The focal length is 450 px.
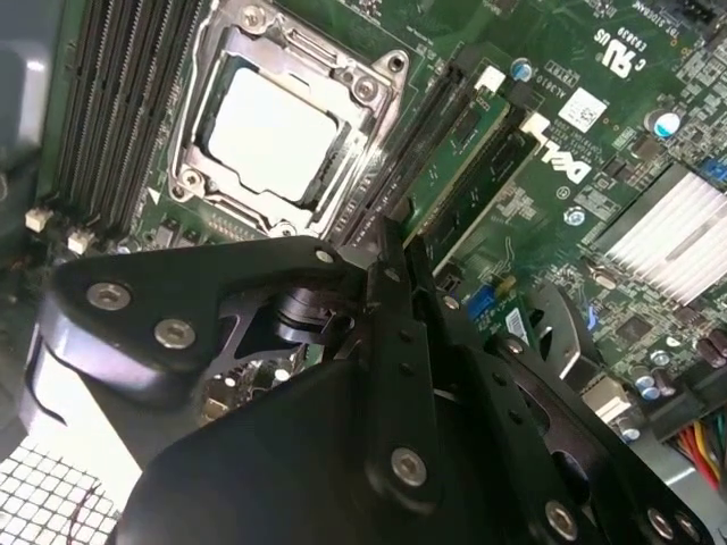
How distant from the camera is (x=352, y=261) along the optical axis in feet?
0.443

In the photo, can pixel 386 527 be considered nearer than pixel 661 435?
Yes

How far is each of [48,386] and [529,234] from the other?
0.172 m

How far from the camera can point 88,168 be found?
0.197 m

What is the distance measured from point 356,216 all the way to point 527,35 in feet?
0.302

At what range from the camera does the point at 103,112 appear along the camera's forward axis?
0.184 meters

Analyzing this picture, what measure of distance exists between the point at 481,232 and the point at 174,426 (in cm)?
15.1

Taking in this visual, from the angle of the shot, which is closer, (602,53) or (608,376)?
(602,53)

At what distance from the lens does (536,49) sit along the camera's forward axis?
15.5cm

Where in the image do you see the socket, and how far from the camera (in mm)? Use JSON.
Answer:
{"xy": [274, 126], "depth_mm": 173}

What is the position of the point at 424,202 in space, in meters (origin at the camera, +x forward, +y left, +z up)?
(0.162, -0.022, 0.024)

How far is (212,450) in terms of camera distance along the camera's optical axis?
0.204ft

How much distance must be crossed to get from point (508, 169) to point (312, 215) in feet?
0.273

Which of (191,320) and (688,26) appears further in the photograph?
(688,26)

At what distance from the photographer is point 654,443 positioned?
0.226 meters

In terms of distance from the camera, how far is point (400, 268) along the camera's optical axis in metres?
0.140

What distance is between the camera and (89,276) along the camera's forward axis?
76 millimetres

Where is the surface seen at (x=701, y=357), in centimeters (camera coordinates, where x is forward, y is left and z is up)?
(20.8, -15.9, -4.1)
